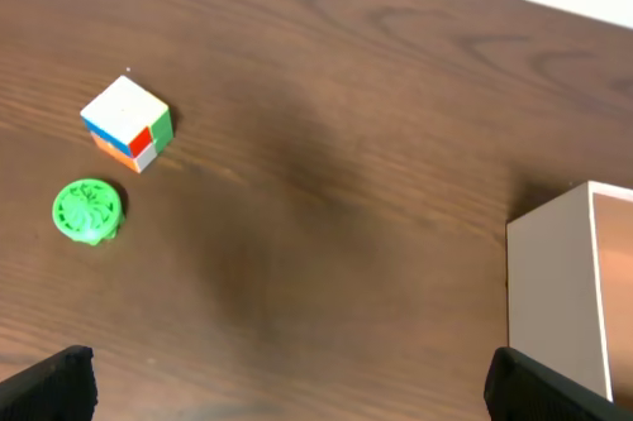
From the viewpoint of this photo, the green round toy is 33 cm away.
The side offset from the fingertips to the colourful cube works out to 13 cm to the left.
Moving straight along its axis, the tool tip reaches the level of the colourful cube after 27 cm.
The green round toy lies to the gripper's left.
